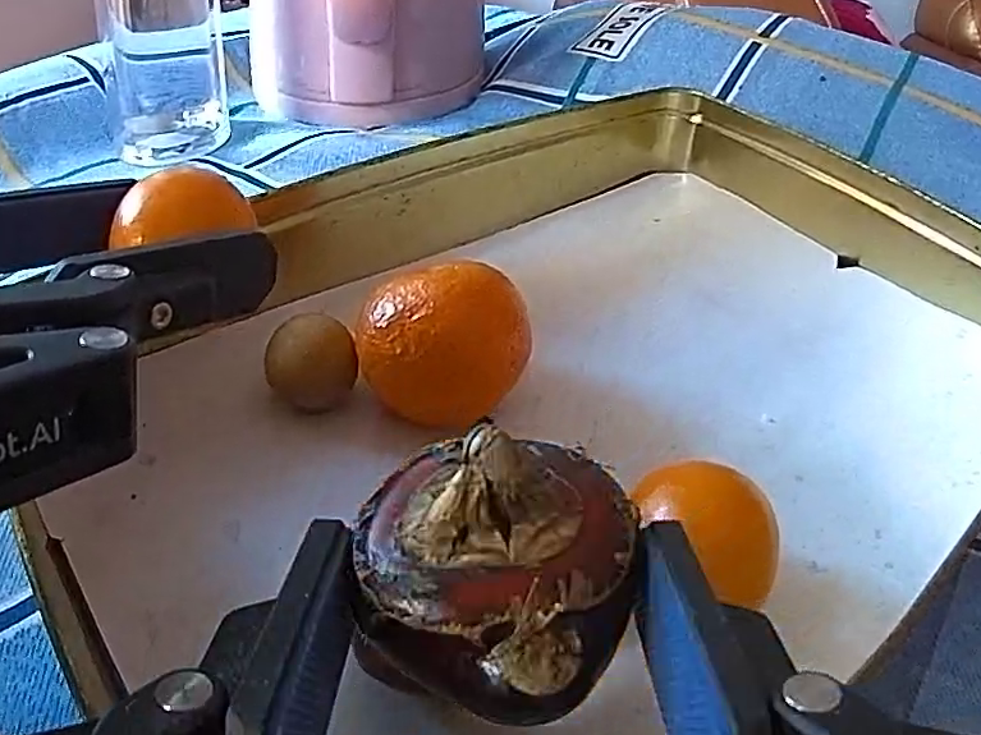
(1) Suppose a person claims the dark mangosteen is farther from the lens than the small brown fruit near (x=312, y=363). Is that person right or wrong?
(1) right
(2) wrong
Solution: 2
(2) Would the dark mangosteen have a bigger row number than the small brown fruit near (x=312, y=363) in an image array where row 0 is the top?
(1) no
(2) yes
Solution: 2
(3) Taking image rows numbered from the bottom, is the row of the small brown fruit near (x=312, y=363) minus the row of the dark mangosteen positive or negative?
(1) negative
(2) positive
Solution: 2
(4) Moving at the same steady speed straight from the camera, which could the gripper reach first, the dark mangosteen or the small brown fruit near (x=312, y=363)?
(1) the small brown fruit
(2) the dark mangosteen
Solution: 2
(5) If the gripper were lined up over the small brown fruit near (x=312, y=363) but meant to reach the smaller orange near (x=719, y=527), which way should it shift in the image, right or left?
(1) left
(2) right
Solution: 2
